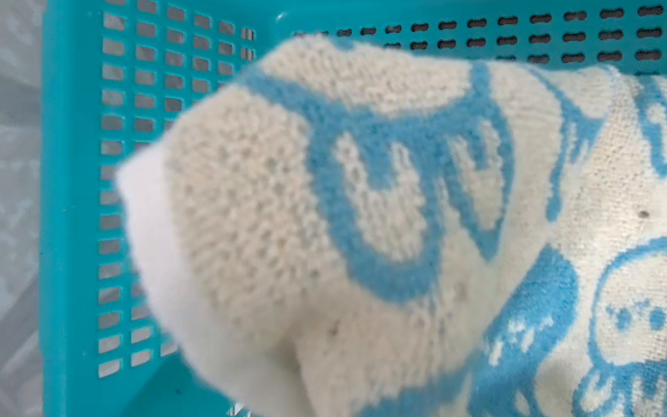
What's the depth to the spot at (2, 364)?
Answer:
24.9 cm
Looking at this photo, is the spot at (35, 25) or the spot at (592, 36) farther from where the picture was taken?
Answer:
the spot at (35, 25)
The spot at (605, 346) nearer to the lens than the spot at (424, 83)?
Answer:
no
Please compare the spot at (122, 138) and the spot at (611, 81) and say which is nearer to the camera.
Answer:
the spot at (611, 81)
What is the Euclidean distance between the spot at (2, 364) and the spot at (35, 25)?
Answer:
15.9 cm
